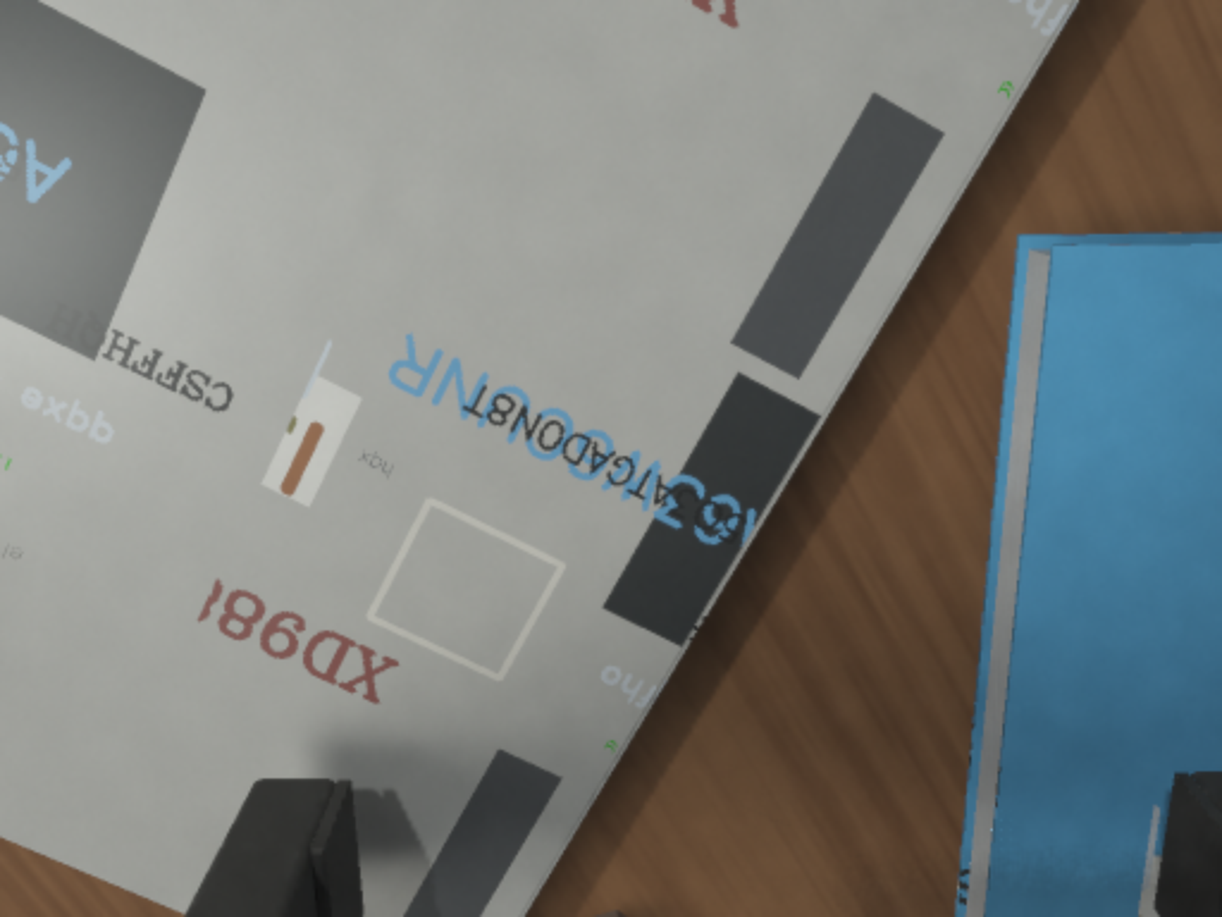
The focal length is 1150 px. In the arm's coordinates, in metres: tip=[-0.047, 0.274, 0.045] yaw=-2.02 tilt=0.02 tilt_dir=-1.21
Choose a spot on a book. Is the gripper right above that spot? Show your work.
Book: at (423, 388)
Spot straight below the gripper: (733, 724)
Offset right in the picture ≈ -0.043 m
Offset up in the picture ≈ 0.062 m
Picture right, in the arm's axes = (cos(yaw), sin(yaw)) = (cos(-2.02), sin(-2.02)) = (-0.434, -0.901)
Picture up, in the arm's axes = (-sin(yaw), cos(yaw)) = (0.901, -0.434)
Move = offset right * picture right + offset up * picture up = -0.043 * (-0.434, -0.901) + 0.062 * (0.901, -0.434) = (0.075, 0.012) m
Goal = tip + move = (-0.047, 0.274) + (0.075, 0.012) = (0.028, 0.286) m
Distance to move = sqrt(0.075^2 + 0.012^2) = 0.076 m
Lined up (within 0.02 m)? 0.076 >= 0.02, so no
